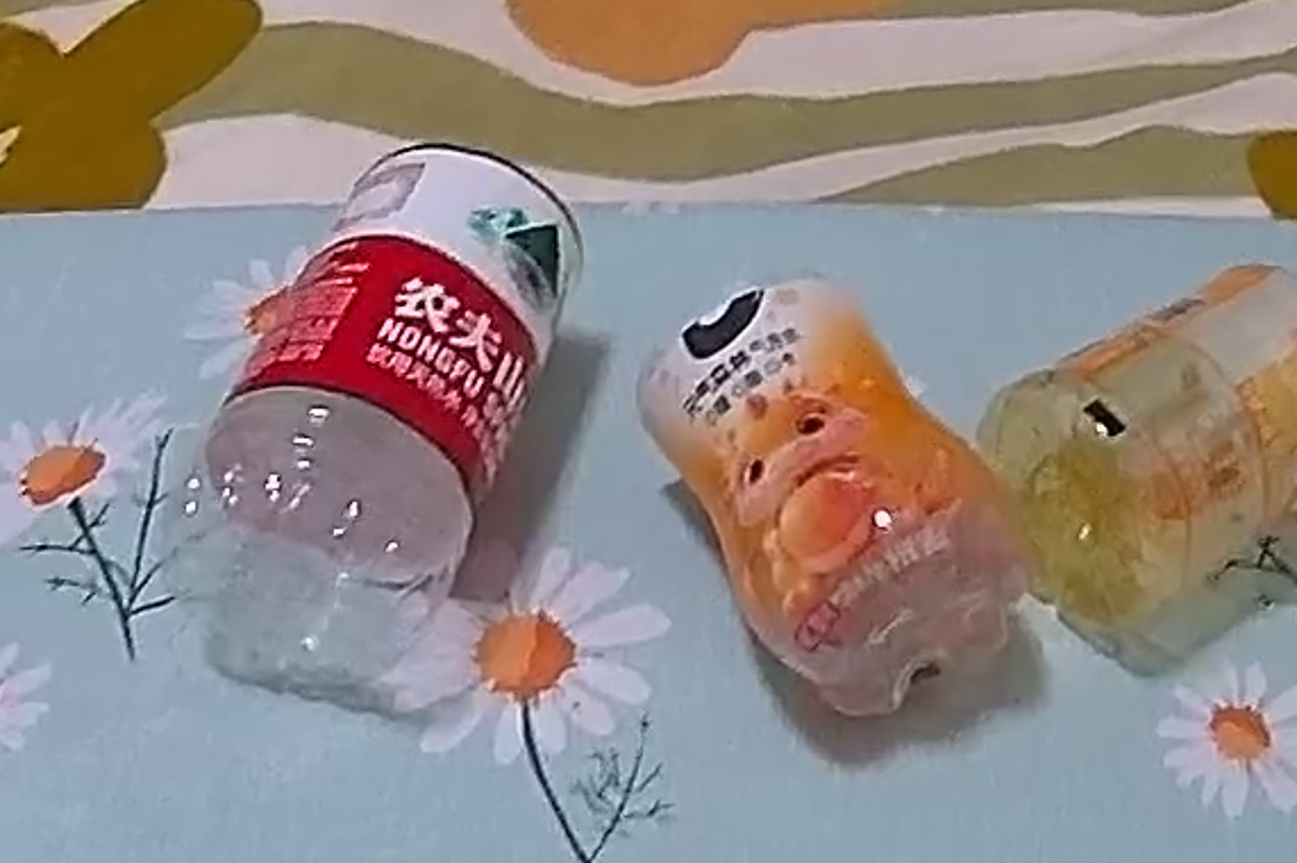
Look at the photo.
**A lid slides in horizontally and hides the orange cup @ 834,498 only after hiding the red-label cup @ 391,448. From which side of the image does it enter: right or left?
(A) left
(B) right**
A

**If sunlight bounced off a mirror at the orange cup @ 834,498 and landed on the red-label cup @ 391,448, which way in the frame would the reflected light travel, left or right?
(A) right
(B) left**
B

